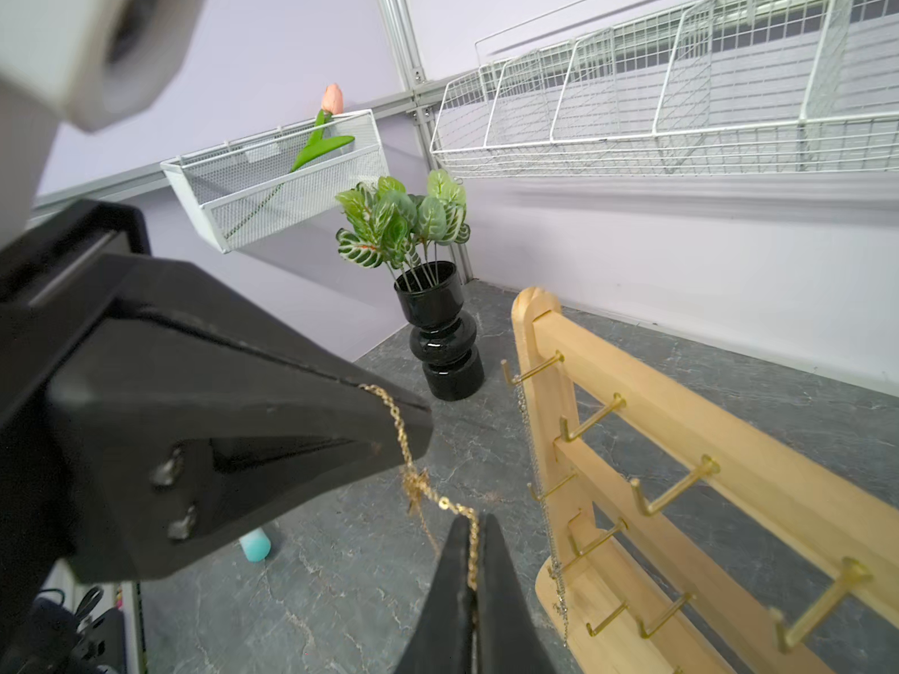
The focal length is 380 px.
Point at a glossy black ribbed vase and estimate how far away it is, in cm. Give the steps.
Position in the image: (442, 336)
Edges: (410, 339), (475, 323)
Apparent size = √((475 - 410)² + (339 - 323)²) = 67 px
Physical size ≈ 9.8 cm
Depth = focal length · physical size / apparent size = 380 · 9.8 / 67 = 55.6 cm
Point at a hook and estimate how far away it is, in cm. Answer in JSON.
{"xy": [708, 468], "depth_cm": 12.9}
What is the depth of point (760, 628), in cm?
15.5
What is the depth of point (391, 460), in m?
0.102
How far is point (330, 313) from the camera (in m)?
0.729
